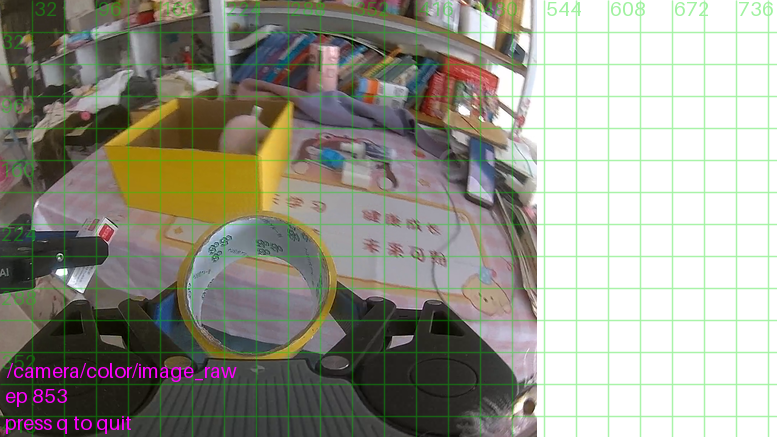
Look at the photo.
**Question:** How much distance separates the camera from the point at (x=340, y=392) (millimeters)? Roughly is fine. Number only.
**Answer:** 46

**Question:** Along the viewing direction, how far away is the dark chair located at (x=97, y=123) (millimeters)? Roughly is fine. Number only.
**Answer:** 684

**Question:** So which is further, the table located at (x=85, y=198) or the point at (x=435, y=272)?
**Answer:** table located at (x=85, y=198)

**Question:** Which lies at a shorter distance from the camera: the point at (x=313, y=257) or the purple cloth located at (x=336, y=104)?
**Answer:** point at (x=313, y=257)

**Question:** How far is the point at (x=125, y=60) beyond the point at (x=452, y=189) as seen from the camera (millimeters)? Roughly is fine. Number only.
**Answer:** 419

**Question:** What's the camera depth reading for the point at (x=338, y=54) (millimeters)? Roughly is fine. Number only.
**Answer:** 620

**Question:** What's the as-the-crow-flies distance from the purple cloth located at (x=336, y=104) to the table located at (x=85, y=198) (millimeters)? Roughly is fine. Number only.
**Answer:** 614

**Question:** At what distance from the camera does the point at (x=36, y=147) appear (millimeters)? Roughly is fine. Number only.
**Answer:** 681

